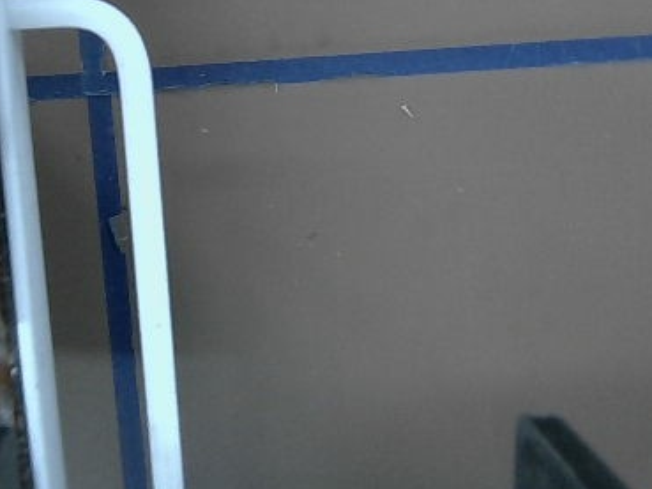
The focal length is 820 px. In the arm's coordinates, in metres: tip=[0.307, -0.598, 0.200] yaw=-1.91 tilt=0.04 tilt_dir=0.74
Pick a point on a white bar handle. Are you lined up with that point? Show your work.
White bar handle: pixel (13, 15)
Going straight down, the gripper lands at: (246, 239)
Error right in the image ~ -0.046 m
Error up in the image ~ 0.083 m
Image right, in the arm's axes = (cos(yaw), sin(yaw)) = (cos(-1.91), sin(-1.91)) = (-0.333, -0.943)
Image up, in the arm's axes = (-sin(yaw), cos(yaw)) = (0.943, -0.333)
Move = error right * image right + error up * image up = -0.046 * (-0.333, -0.943) + 0.083 * (0.943, -0.333) = (0.094, 0.016) m
New position = tip + move = (0.307, -0.598) + (0.094, 0.016) = (0.401, -0.582) m
Length of the move = sqrt(0.094**2 + 0.016**2) = 0.095 m
Lined up (within 0.02 m)? 0.095 >= 0.02, so no
